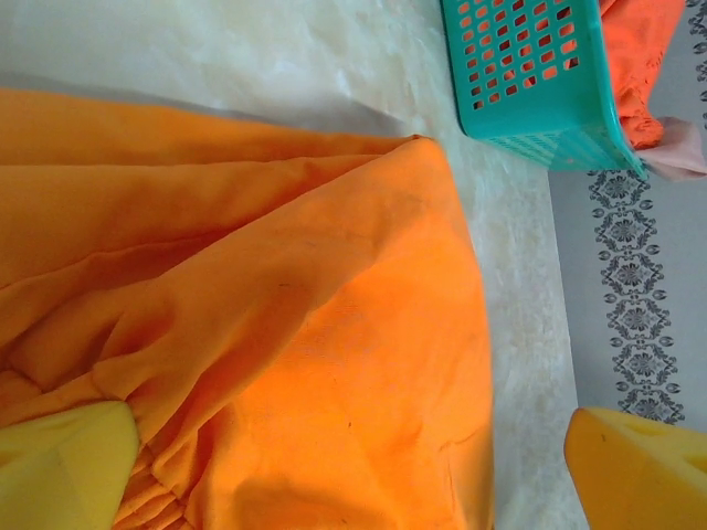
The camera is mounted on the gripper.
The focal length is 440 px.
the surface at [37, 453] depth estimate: 6.9 centimeters
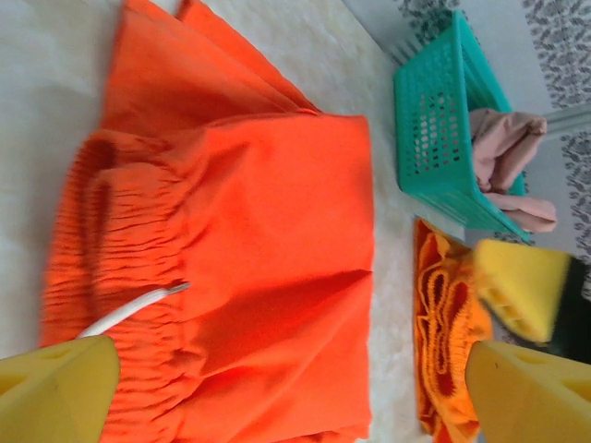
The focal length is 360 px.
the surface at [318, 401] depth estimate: 25.3 centimeters
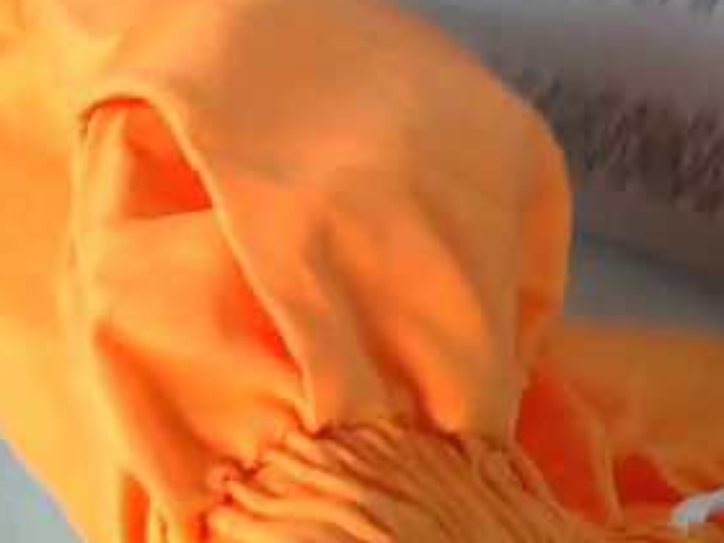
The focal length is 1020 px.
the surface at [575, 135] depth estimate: 64.4 centimeters
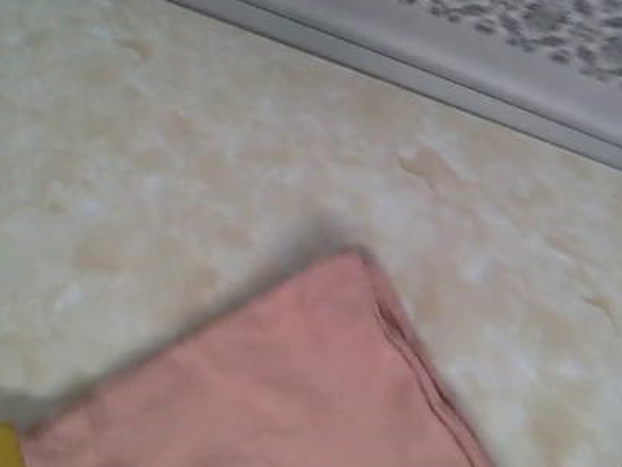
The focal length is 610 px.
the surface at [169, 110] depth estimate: 40.1 centimeters
